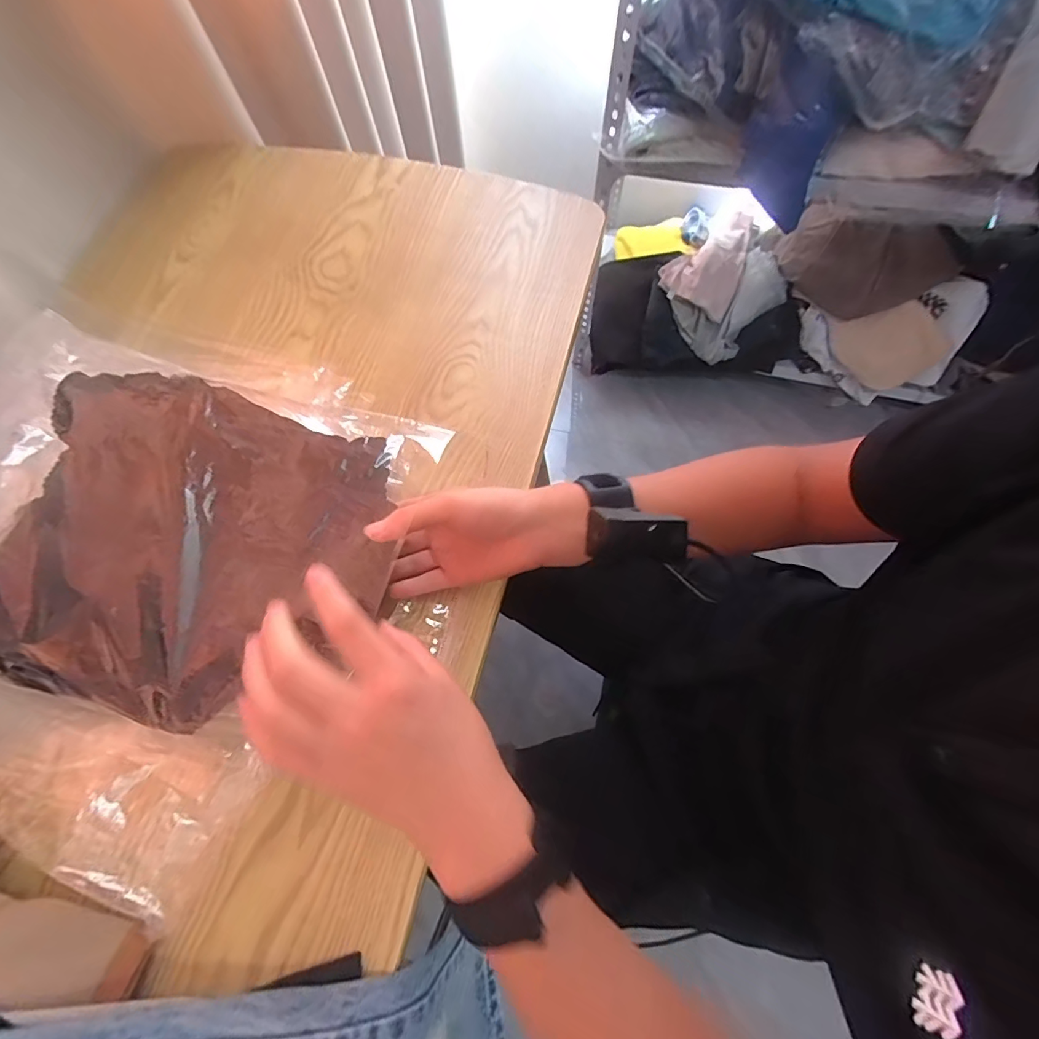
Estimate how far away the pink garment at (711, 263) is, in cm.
116.3
